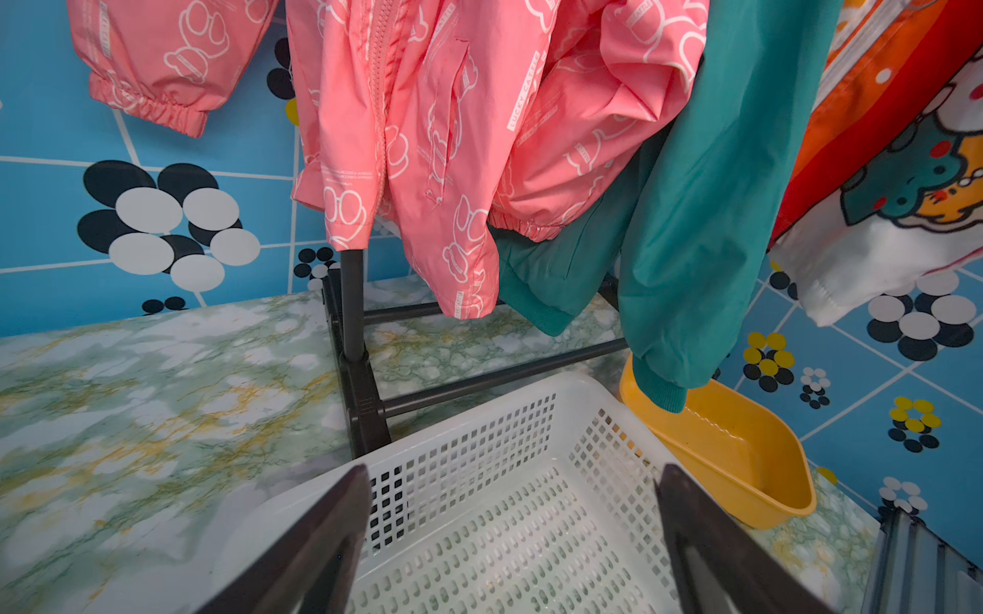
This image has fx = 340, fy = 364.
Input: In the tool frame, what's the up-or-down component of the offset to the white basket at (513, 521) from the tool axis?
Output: 283 mm down.
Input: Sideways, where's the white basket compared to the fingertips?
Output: 6 mm to the right.
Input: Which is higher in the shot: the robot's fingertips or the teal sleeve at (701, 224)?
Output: The teal sleeve at (701, 224).
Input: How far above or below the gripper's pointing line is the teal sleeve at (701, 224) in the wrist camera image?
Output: 10 mm up.
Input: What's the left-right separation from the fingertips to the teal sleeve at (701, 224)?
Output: 147 mm to the right.
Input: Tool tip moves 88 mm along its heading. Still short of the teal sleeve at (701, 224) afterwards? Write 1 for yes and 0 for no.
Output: 1
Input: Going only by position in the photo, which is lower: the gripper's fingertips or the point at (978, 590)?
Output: The point at (978, 590).
